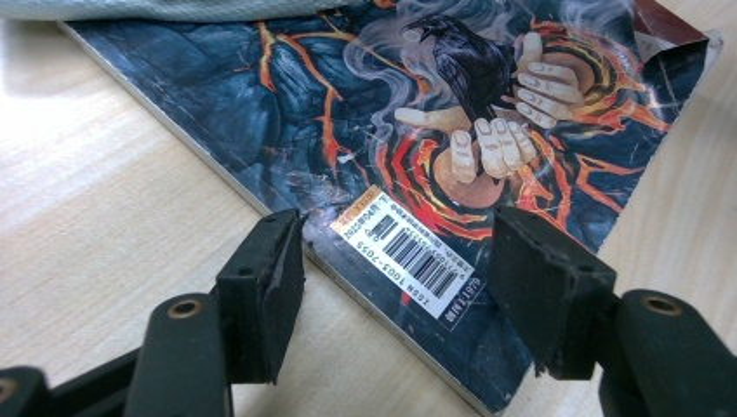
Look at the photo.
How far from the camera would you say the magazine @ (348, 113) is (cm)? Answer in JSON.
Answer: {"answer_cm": 13.1}
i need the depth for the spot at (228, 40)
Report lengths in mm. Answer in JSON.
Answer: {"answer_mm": 145}
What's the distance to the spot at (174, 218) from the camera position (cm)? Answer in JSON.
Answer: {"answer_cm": 12.0}
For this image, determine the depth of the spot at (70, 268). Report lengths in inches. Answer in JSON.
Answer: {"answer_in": 4.2}
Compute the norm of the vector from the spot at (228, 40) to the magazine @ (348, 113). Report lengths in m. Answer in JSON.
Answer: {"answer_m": 0.059}
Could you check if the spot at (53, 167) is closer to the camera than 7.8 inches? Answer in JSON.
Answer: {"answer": true}
